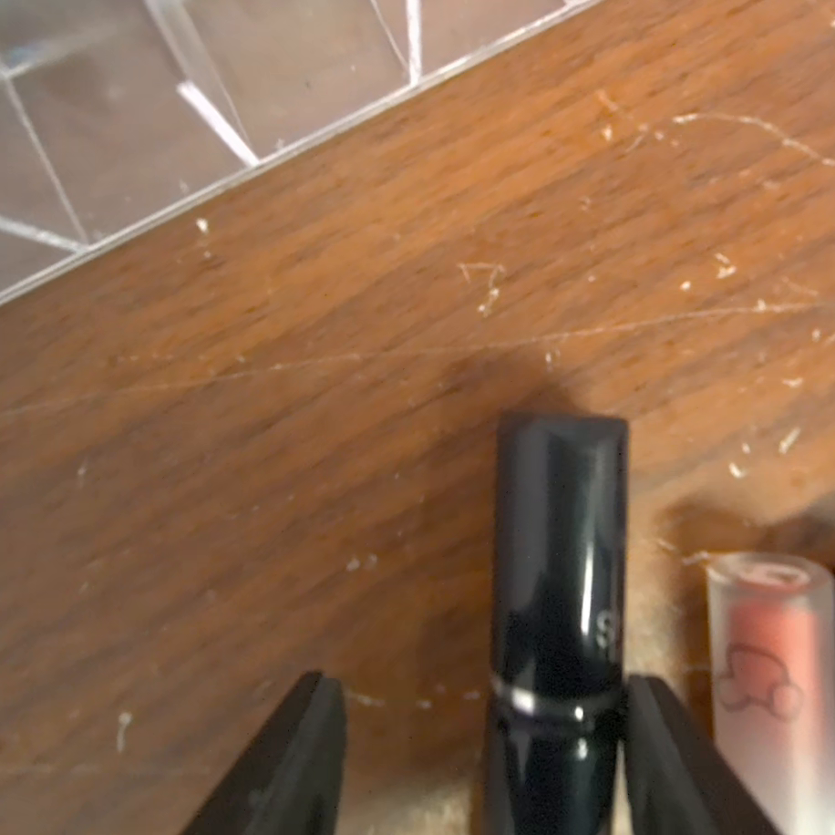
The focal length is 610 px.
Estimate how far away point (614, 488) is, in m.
0.089
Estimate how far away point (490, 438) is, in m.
0.105
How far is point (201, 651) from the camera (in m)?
0.101
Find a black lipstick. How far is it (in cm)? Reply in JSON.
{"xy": [562, 576], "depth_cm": 8.8}
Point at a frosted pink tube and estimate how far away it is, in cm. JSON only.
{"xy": [772, 681], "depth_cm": 9.2}
